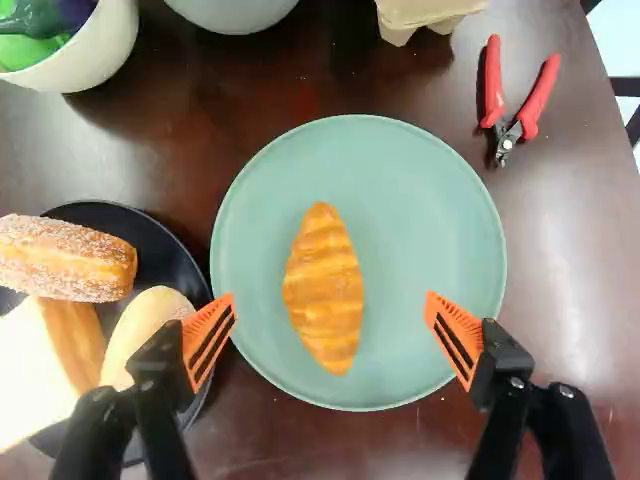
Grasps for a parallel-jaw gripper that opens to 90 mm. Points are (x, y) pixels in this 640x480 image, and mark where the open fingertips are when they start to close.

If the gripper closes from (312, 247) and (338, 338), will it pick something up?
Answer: No

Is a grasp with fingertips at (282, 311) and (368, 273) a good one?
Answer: Yes

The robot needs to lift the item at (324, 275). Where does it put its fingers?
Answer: [[273, 285], [373, 287]]

